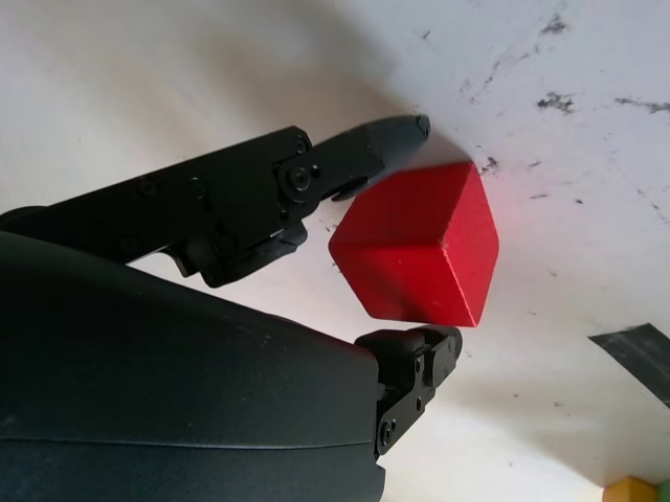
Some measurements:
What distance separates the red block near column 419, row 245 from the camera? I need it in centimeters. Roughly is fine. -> ~14 cm
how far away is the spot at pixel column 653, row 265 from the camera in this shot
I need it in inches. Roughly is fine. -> ~6 in
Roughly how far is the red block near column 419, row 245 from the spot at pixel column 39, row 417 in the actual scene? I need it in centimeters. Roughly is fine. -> ~11 cm
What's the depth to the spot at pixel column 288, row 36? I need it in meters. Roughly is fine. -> ~0.16 m
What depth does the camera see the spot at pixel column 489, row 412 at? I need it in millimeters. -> ~286 mm
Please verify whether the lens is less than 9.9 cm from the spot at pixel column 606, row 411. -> no
